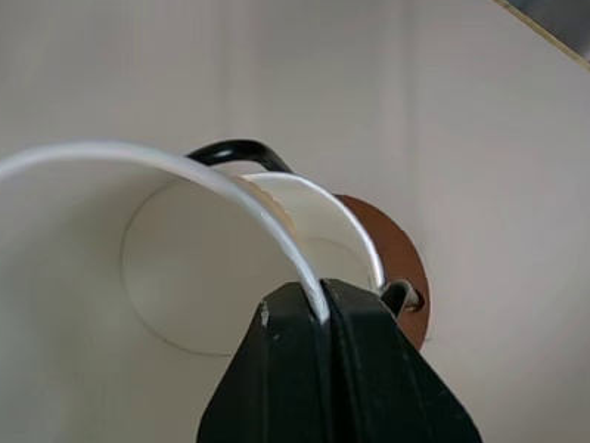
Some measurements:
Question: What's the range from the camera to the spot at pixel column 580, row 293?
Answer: around 26.1 cm

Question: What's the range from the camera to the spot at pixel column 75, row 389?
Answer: around 12.3 cm

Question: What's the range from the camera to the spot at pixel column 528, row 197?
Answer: around 27.0 cm

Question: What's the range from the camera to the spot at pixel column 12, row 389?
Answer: around 10.4 cm

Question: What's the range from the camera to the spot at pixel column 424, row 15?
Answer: around 29.1 cm

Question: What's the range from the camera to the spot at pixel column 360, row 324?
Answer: around 7.5 cm

